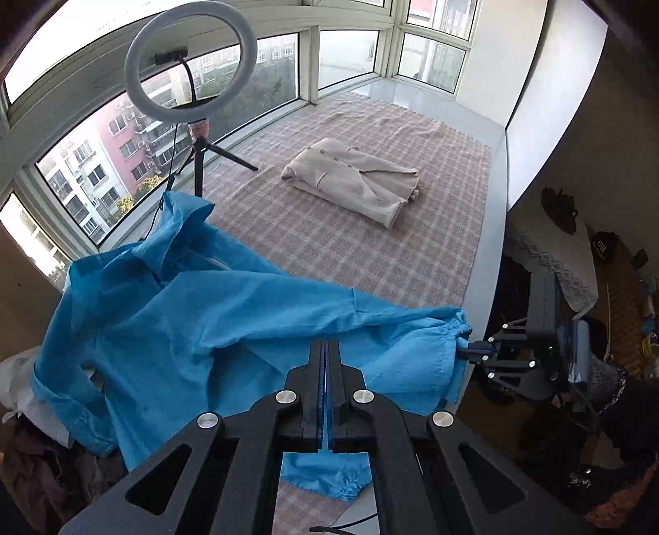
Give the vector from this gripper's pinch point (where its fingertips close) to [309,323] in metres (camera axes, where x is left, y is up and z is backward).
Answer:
(0.022, -0.031, -0.234)

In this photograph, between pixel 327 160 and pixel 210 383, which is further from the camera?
pixel 327 160

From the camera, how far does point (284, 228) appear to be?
0.49 meters

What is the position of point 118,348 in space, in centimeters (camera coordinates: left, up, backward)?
(38.1, -13.0, -33.6)

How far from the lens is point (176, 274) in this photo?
1.333ft

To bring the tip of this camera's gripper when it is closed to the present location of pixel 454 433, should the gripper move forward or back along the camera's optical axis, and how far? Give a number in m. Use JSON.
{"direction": "back", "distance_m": 0.075}

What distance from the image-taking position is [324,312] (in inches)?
14.67

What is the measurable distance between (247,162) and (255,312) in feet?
1.37

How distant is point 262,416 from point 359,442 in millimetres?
30

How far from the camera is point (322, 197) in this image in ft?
1.75

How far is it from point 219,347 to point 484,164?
35.00 inches

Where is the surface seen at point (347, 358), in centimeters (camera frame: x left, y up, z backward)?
(-3.3, -11.8, -35.6)

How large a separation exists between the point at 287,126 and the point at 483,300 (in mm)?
738

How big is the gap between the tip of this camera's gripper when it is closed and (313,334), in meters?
0.24

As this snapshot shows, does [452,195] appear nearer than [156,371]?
No

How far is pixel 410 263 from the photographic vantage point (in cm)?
45.9

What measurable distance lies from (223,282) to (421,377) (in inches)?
12.85

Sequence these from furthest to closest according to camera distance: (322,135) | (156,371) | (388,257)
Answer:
1. (322,135)
2. (388,257)
3. (156,371)

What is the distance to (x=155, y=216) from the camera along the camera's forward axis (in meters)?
0.52

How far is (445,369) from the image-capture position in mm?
299

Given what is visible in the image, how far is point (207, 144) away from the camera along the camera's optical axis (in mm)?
444

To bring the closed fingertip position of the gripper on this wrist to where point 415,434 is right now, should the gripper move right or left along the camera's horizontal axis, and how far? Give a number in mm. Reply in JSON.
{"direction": "right", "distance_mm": 28}

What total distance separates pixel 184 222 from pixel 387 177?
43.4 cm

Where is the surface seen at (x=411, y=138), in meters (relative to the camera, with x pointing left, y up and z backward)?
(-0.276, 0.448, -0.689)

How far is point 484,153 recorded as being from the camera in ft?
2.27

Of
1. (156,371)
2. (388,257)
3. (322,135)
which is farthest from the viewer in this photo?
(322,135)

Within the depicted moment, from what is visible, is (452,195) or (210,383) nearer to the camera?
(210,383)
